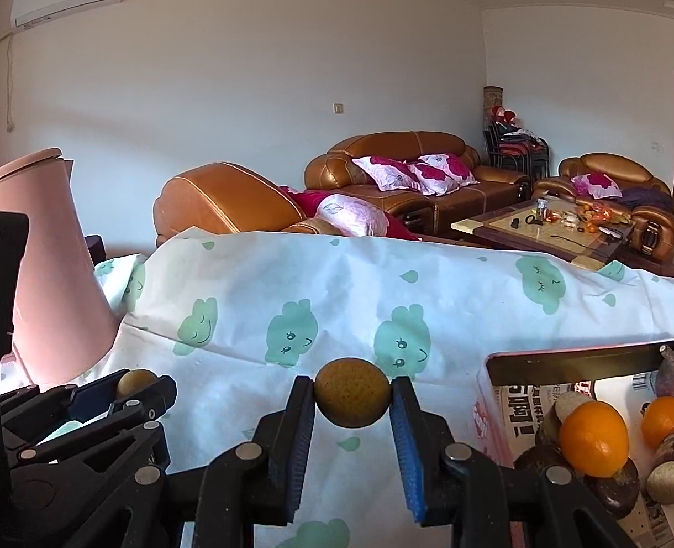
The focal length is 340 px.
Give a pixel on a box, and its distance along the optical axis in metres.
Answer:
(594, 361), 0.173 metres

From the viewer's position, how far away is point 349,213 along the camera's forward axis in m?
1.32

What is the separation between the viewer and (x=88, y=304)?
0.901 ft

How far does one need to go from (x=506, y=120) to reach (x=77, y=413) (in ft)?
14.67

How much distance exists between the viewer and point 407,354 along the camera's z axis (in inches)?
9.63

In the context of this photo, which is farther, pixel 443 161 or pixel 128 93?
pixel 443 161

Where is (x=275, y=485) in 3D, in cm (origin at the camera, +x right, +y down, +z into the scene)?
(-1.5, 4.8, 6.6)

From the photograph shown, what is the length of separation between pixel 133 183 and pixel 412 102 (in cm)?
266.4

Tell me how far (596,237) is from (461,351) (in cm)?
170.3

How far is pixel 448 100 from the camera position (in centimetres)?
338.9

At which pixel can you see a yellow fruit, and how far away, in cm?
[352,400], 10.7 cm

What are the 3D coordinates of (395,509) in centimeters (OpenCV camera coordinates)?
(2.9, 11.9, 14.0)

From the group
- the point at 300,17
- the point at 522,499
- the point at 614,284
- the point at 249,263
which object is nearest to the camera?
the point at 522,499

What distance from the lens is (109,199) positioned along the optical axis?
179.4cm

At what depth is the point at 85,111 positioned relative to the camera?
1505mm

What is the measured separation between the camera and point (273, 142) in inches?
94.59

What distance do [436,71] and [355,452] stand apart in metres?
3.97

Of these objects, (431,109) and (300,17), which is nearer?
(300,17)

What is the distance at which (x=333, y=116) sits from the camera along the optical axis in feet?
8.66
